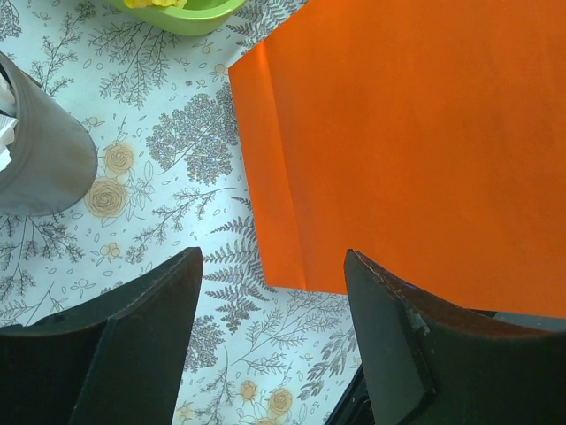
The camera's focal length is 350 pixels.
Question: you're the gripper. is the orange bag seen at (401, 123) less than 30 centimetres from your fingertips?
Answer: yes

